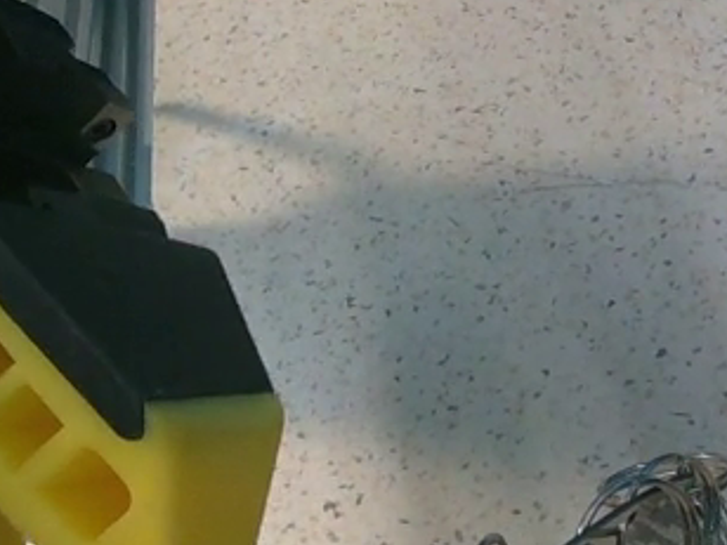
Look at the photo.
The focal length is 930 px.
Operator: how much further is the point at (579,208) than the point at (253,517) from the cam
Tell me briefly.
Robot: Just about 231 millimetres.
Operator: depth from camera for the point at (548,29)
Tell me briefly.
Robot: Looks like 433 millimetres.
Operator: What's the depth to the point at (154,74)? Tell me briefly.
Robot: 513 millimetres from the camera.
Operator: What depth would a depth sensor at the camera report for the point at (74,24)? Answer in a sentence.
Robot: That's 574 millimetres.
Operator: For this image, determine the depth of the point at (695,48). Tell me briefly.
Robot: Estimated at 394 millimetres.
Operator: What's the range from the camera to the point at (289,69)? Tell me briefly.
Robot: About 478 millimetres.
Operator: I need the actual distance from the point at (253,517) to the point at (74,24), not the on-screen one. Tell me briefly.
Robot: Best guess: 505 millimetres.
